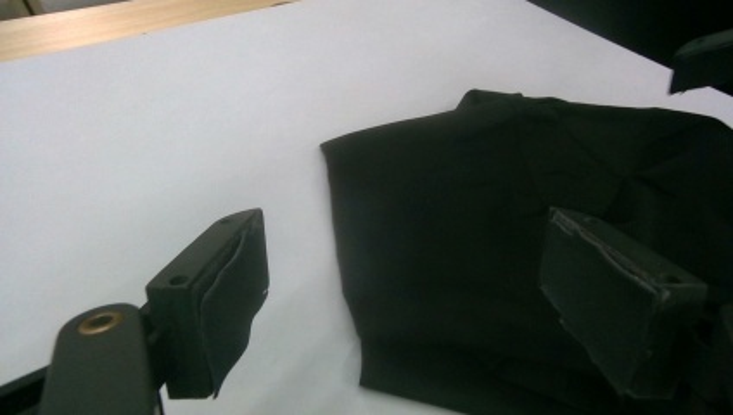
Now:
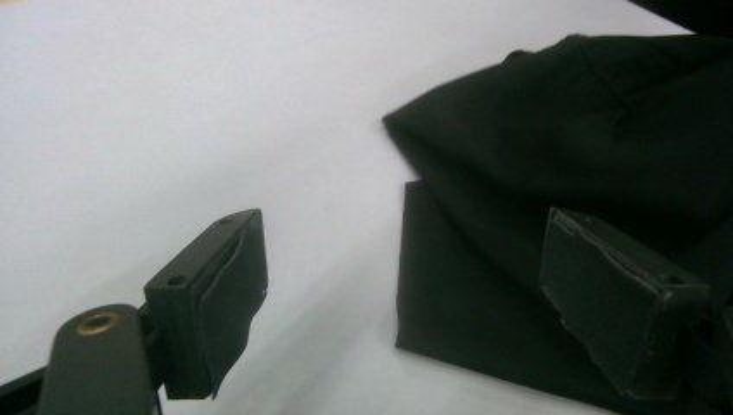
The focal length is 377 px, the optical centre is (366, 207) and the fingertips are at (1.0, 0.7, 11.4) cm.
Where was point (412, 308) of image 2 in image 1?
[376, 346]
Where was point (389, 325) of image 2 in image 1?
[353, 364]
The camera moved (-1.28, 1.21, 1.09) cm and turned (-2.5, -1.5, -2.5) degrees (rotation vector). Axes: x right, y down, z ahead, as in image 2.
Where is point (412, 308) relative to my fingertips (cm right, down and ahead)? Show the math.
Match in image 1: (376, 346)
Lens distortion: small
With the camera's turn undone = (376, 346) rotated by (2.5, 1.5, 2.5) degrees = (380, 328)
Disparity in x = 380 - 412 = -32 px
Pixels from centre = 380 - 366 = 14 px
Depth = (focal length · move right - pixels from centre · move ahead) / disparity = (377 · (-1.28) - 14 · 1.09) / (-32) = (-482.56 - 15.26) / (-32) = -497.82 / (-32) = 15.6 cm
Right of the camera = (x - centre x) · depth / focal length = (412 - 366) · 15.6 / 377 = 1.9 cm
Down from the camera = (y - centre y) · depth / focal length = (308 - 207) · 15.6 / 377 = 4.2 cm
From the fingertips = (right, down, depth) - fingertips = (1.9, 4.2, 15.6) - (1.0, 0.7, 11.4) = (0.9, 3.5, 4.2) cm
Is that point where the fingertips would close? no
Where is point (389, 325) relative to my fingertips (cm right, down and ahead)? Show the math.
Match in image 1: (353, 364)
Lens distortion: small
With the camera's turn undone = (353, 364) rotated by (2.5, 1.5, 2.5) degrees = (357, 344)
Disparity in x = 357 - 389 = -32 px
Pixels from centre = 357 - 366 = -9 px
Depth = (focal length · move right - pixels from centre · move ahead) / disparity = (377 · (-1.28) - (-9) · 1.09) / (-32) = (-482.56 - (-9.81)) / (-32) = -472.75 / (-32) = 14.8 cm
Right of the camera = (x - centre x) · depth / focal length = (389 - 366) · 14.8 / 377 = 0.9 cm
Down from the camera = (y - centre y) · depth / focal length = (325 - 207) · 14.8 / 377 = 4.6 cm
From the fingertips = (right, down, depth) - fingertips = (0.9, 4.6, 14.8) - (1.0, 0.7, 11.4) = (-0.1, 3.9, 3.4) cm
Is that point where the fingertips would close? no
